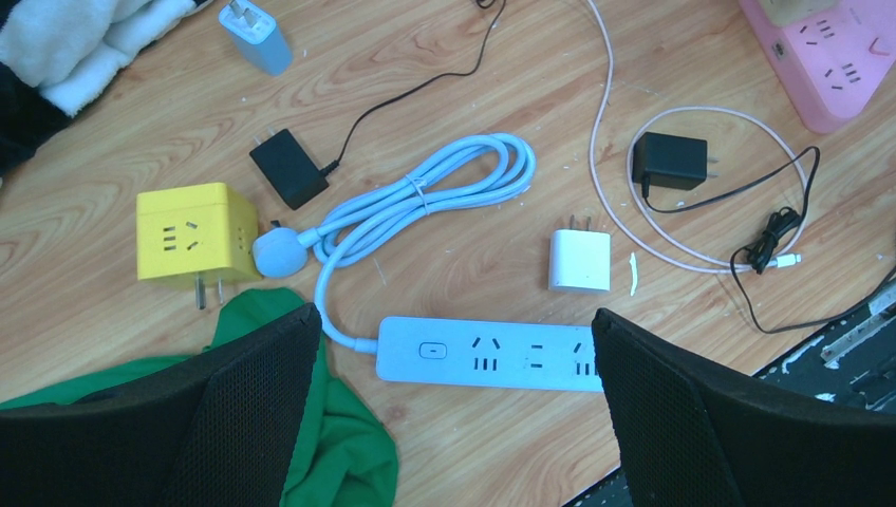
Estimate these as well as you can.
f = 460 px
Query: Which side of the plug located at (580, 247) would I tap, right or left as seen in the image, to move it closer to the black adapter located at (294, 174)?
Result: right
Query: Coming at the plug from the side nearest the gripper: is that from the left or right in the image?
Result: left
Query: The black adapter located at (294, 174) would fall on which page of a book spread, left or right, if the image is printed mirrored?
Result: right
